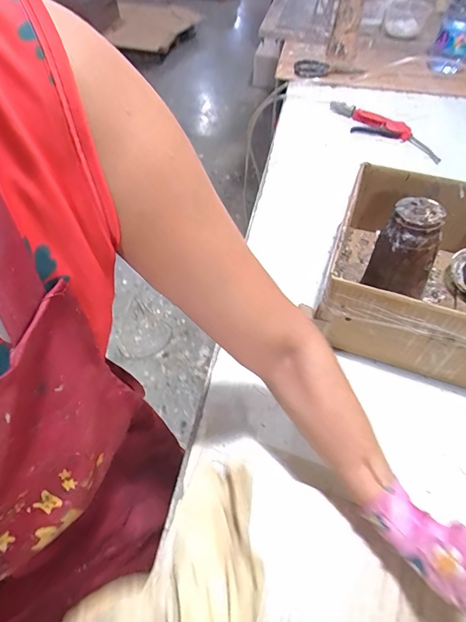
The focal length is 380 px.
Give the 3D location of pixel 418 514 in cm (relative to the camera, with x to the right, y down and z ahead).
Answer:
(16.2, 17.8, 33.6)

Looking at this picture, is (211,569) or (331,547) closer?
(211,569)

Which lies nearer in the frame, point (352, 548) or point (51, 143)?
point (51, 143)

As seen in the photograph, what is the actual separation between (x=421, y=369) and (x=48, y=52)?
488 millimetres

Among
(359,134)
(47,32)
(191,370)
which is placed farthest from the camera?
(191,370)

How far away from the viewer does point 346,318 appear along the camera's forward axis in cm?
46.9

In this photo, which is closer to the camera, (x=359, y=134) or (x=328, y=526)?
(x=328, y=526)

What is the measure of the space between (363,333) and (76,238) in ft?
1.23

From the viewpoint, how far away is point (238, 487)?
1.187ft

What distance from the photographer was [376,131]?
838mm

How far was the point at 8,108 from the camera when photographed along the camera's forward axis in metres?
0.17

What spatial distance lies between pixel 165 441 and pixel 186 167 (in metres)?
0.42

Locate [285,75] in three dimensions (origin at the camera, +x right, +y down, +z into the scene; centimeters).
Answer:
(14.7, -66.2, 108.1)

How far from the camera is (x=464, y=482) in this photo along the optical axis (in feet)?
1.40

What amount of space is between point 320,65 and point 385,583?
1200 mm

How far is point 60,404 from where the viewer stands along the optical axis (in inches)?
9.26

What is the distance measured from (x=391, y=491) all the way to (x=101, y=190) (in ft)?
1.10

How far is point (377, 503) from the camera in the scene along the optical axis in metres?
0.34

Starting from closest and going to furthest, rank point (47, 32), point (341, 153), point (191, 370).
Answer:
point (47, 32)
point (341, 153)
point (191, 370)

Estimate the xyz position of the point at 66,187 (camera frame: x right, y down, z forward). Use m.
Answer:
(-0.083, -0.062, 0.192)

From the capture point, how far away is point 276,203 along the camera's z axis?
1.43 m

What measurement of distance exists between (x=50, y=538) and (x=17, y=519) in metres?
0.03

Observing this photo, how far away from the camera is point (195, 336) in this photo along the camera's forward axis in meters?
1.57
